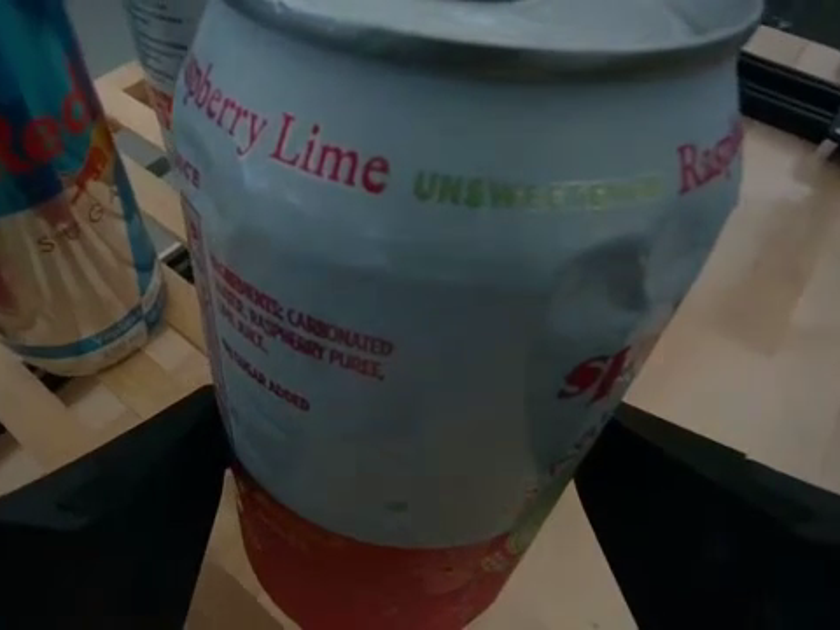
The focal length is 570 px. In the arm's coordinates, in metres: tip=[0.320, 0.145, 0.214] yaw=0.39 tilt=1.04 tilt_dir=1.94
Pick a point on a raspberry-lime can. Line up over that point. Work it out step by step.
Raspberry-lime can: at (462, 315)
Spot straight below the gripper: below the picture
Error right in the picture ~ -0.003 m
Error up in the picture ~ -0.023 m (as if seen from straight overhead; perspective puts the point's pixel above the landing spot)
Picture right, in the arm's axes = (cos(yaw), sin(yaw)) = (cos(0.39), sin(0.39)) = (0.925, 0.380)
Picture up, in the arm's axes = (-sin(yaw), cos(yaw)) = (-0.380, 0.925)
Move = error right * picture right + error up * picture up = -0.003 * (0.925, 0.380) + (-0.023) * (-0.380, 0.925) = (0.006, -0.022) m
Target = tip + move = (0.320, 0.145) + (0.006, -0.022) = (0.326, 0.123) m
Distance to move = sqrt(0.006**2 + (-0.022)**2) = 0.023 m
Lined up to begin with (within 0.02 m)? 0.023 >= 0.02, so no
